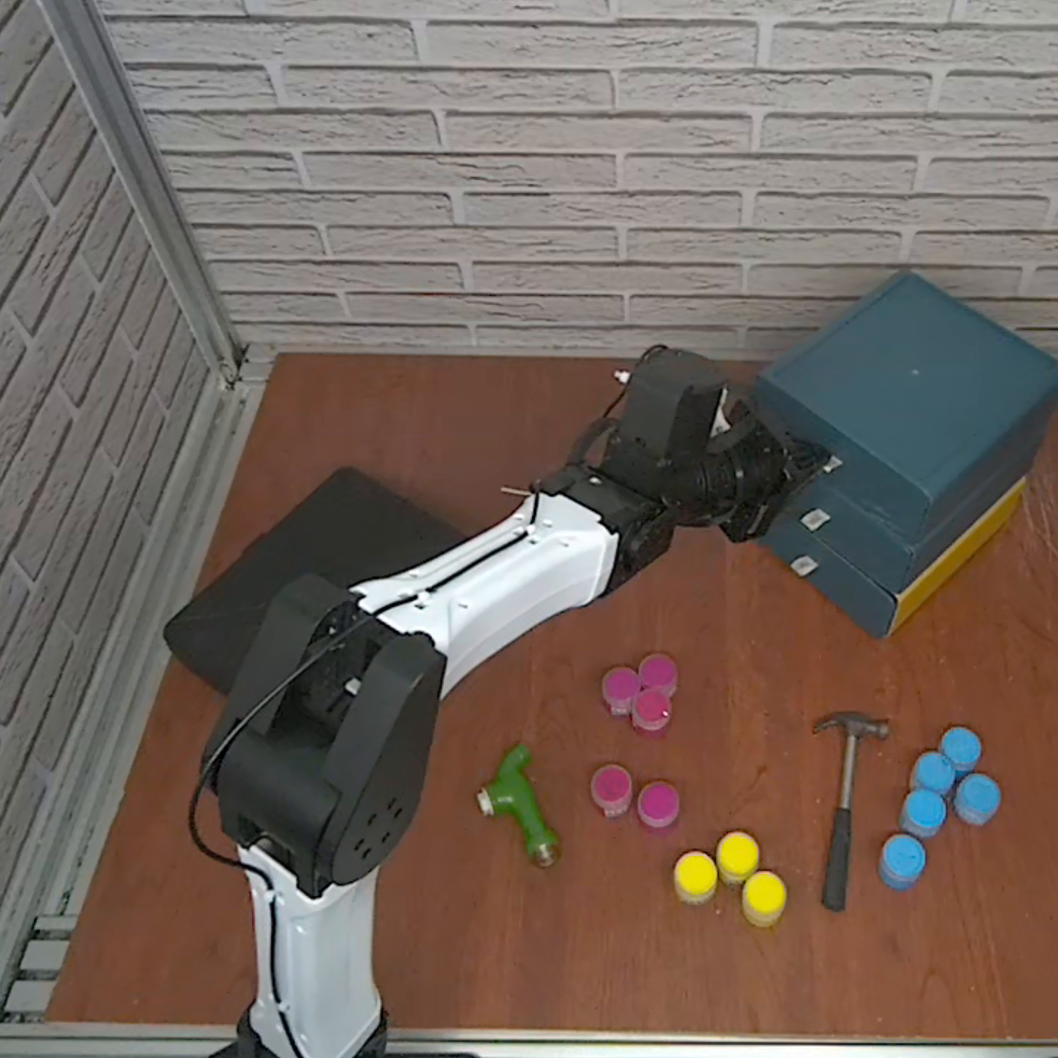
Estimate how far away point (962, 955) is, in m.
0.83
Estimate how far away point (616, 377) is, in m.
0.71
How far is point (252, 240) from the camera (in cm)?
115.2
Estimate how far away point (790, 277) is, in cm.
118.9
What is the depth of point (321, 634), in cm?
51.4
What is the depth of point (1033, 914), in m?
0.85
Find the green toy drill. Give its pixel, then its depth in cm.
(512, 794), 88.8 cm
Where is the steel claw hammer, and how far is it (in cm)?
(852, 725), 93.4 cm
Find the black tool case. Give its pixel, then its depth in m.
(286, 547), 1.013 m
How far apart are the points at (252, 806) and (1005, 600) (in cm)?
73.3
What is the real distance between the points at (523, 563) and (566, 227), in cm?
61.0
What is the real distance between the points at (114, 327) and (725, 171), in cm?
62.2
